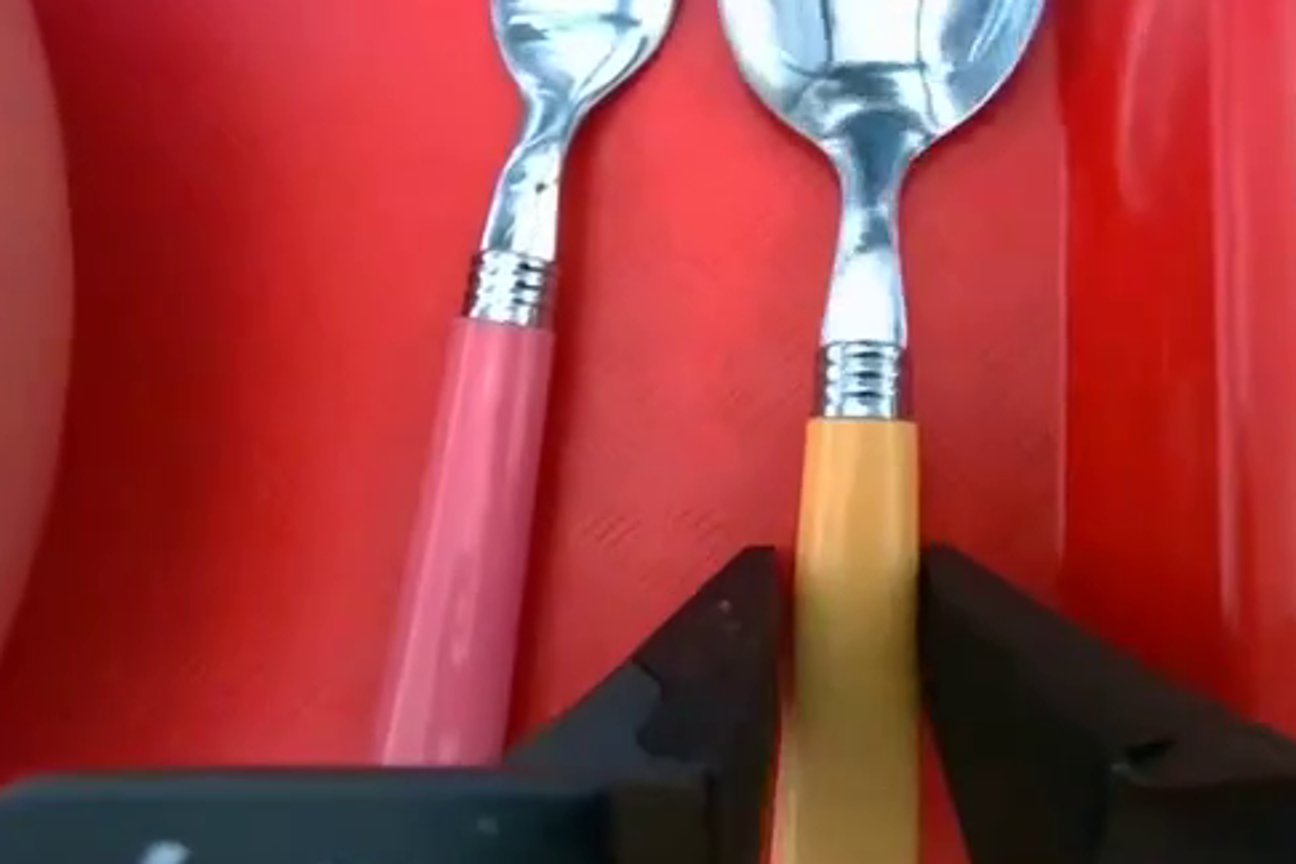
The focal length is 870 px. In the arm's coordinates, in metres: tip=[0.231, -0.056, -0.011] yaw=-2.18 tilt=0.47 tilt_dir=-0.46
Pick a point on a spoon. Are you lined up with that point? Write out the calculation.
Spoon: at (860, 356)
Spot straight below the gripper: (846, 593)
Gap right in the picture ≈ 0.001 m
Gap up in the picture ≈ 0.028 m
Picture right, in the arm's axes = (cos(yaw), sin(yaw)) = (cos(-2.18), sin(-2.18)) = (-0.572, -0.820)
Picture up, in the arm's axes = (-sin(yaw), cos(yaw)) = (0.820, -0.572)
Move = gap right × picture right + gap up × picture up = 0.001 × (-0.572, -0.820) + 0.028 × (0.820, -0.572) = (0.022, -0.017) m
New position = tip + move = (0.231, -0.056) + (0.022, -0.017) = (0.253, -0.073) m
Length of the move = √(0.022² + (-0.017)²) = 0.028 m
Lined up (within 0.02 m)? 0.028 ≥ 0.02, so no
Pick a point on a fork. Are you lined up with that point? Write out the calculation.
Fork: at (500, 356)
Spot straight below the gripper: (846, 593)
Gap right in the picture ≈ -0.042 m
Gap up in the picture ≈ 0.028 m
Picture right, in the arm's axes = (cos(yaw), sin(yaw)) = (cos(-2.18), sin(-2.18)) = (-0.572, -0.820)
Picture up, in the arm's axes = (-sin(yaw), cos(yaw)) = (0.820, -0.572)
Move = gap right × picture right + gap up × picture up = -0.042 × (-0.572, -0.820) + 0.028 × (0.820, -0.572) = (0.047, 0.018) m
New position = tip + move = (0.231, -0.056) + (0.047, 0.018) = (0.278, -0.038) m
Length of the move = √(0.047² + 0.018²) = 0.050 m
Lined up (within 0.02 m)? 0.050 ≥ 0.02, so no
